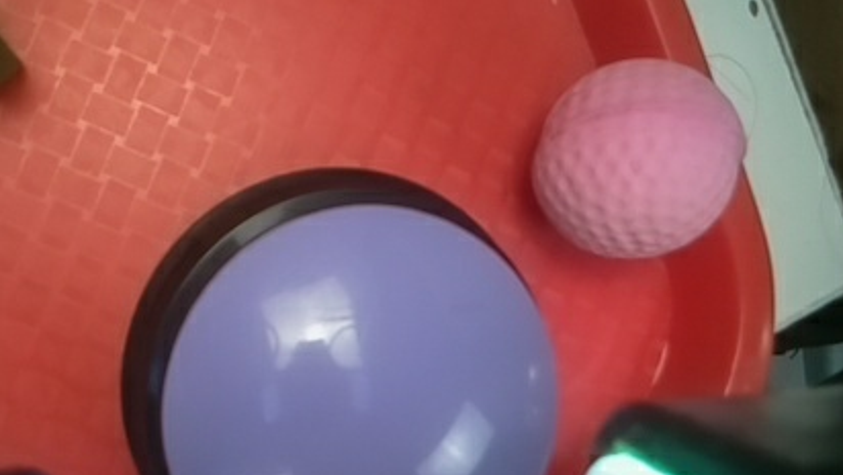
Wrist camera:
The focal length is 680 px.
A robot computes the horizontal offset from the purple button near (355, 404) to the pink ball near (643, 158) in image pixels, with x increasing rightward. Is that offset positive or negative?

Positive.

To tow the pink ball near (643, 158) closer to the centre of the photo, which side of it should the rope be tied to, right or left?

Left.

